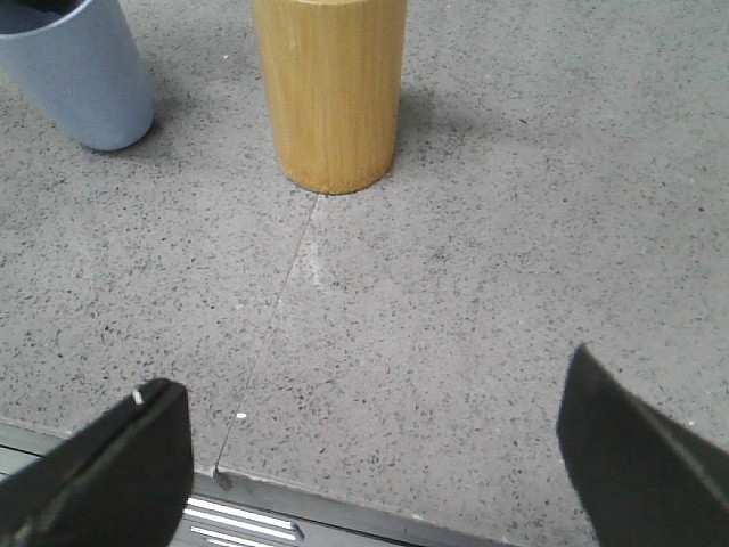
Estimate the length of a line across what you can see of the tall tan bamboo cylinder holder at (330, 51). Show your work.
Real span: about 7.6 cm
Edge pixels: (267, 96), (399, 96)
Span in pixels = 399 - 267 = 132 px
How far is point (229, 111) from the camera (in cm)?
40.7
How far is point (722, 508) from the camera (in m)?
0.066
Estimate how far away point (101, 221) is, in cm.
35.0
